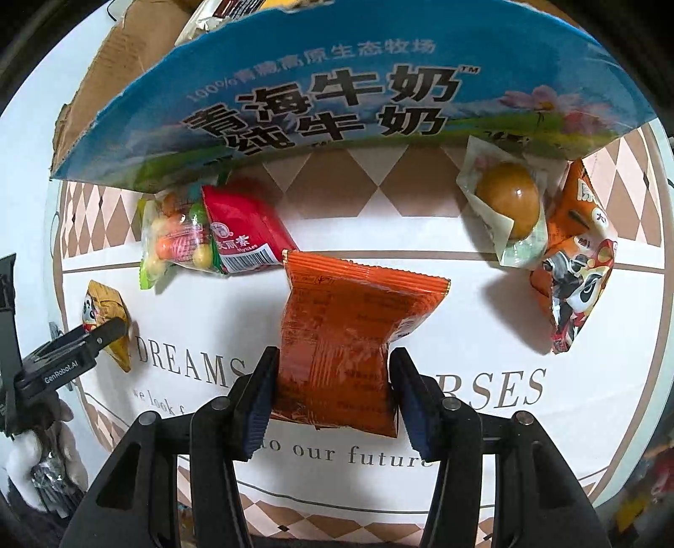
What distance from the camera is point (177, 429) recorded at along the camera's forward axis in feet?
0.200

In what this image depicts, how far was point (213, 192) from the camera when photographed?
118 millimetres

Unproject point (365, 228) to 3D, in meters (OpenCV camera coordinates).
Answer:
(0.017, -0.034, 0.153)

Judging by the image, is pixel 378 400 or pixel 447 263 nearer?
pixel 378 400

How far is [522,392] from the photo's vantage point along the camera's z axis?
0.454ft

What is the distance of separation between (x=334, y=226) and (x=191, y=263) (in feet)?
0.324

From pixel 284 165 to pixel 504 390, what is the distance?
0.214 meters

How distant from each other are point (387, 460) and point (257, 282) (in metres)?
0.164

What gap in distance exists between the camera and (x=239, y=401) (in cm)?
7.2

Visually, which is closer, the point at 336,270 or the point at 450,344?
the point at 336,270

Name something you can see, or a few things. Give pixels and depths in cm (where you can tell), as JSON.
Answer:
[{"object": "orange panda packet", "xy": [576, 269]}, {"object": "sealed brown egg", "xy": [504, 201], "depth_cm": 10.9}, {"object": "red packet", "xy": [244, 228], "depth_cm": 12.9}, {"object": "orange snack packet", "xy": [350, 320], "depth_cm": 8.9}, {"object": "blue milk carton box", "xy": [337, 84]}]

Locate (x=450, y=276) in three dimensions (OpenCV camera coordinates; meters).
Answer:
(0.068, -0.006, 0.144)

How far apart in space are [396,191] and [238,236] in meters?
0.095

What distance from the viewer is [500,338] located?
0.140 metres

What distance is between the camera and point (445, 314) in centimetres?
14.7

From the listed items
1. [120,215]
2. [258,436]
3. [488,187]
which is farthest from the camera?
[120,215]

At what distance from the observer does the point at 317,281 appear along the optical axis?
9.1 centimetres

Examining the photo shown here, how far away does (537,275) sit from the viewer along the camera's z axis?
0.110 m
